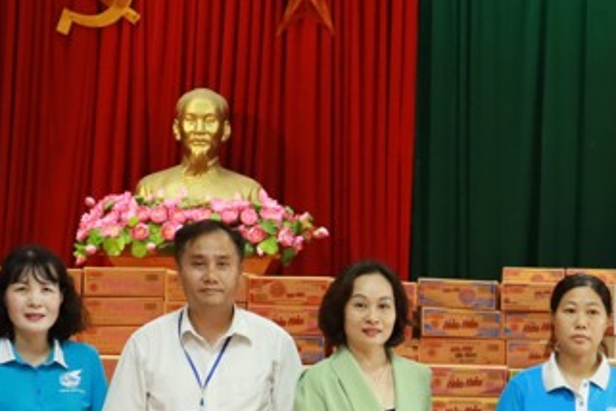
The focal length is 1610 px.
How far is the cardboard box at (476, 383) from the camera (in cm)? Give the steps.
Edge pixels: (431, 375), (509, 377)
Physical size: about 35.7 cm
Apparent size = sqrt((509 - 431)^2 + (377 - 375)^2) = 78 px
Distance from the camera = focal length * physical size / apparent size = 1610 * 35.7 / 78 = 736.9 cm
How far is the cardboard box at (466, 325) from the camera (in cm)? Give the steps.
Edge pixels: (420, 322), (502, 324)
Physical size: about 38.3 cm
Apparent size = sqrt((502 - 420)^2 + (324 - 322)^2) = 82 px
Distance from the camera = focal length * physical size / apparent size = 1610 * 38.3 / 82 = 752.0 cm
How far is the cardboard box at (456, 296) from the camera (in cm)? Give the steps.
Edge pixels: (415, 292), (498, 296)
Physical size: about 39.0 cm
Apparent size = sqrt((498 - 415)^2 + (296 - 292)^2) = 83 px
Distance from the camera = focal length * physical size / apparent size = 1610 * 39.0 / 83 = 756.5 cm
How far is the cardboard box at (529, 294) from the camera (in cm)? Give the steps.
Edge pixels: (498, 290), (554, 288)
Physical size: about 26.3 cm
Apparent size = sqrt((554 - 498)^2 + (290 - 288)^2) = 56 px
Distance from the camera = focal length * physical size / apparent size = 1610 * 26.3 / 56 = 756.1 cm
